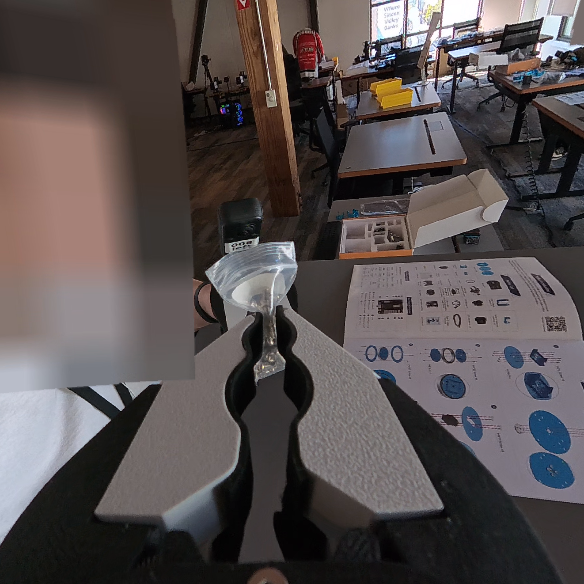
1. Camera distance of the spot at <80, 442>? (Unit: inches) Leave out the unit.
14.9
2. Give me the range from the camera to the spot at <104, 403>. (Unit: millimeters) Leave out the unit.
394
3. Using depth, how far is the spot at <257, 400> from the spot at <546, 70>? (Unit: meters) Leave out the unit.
4.588
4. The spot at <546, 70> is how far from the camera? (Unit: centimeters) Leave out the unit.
375.3
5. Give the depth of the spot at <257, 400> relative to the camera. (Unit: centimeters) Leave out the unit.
44.1
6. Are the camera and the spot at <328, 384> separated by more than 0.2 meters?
No.
